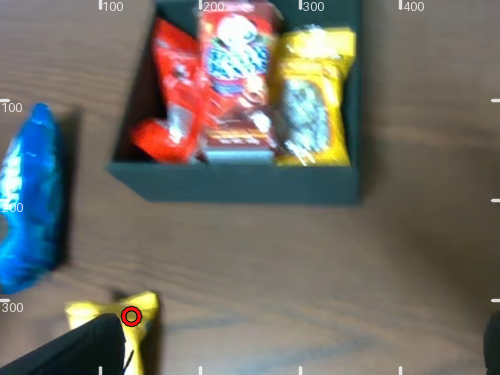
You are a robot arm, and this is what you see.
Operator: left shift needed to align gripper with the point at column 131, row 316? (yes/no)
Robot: yes
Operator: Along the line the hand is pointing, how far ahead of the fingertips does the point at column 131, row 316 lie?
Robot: 6.6 in
